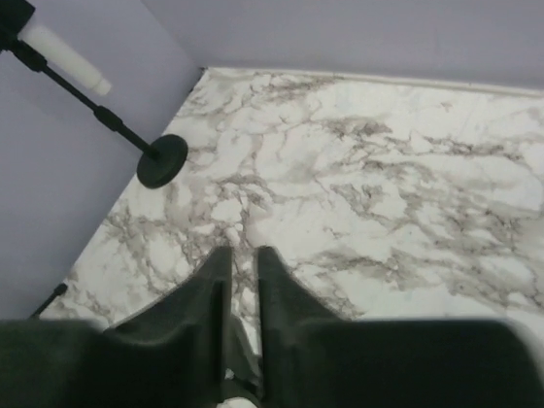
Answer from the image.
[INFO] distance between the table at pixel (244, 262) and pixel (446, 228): 9.5 inches
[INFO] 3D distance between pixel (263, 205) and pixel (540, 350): 13.0 inches
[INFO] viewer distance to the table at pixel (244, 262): 19.3 inches
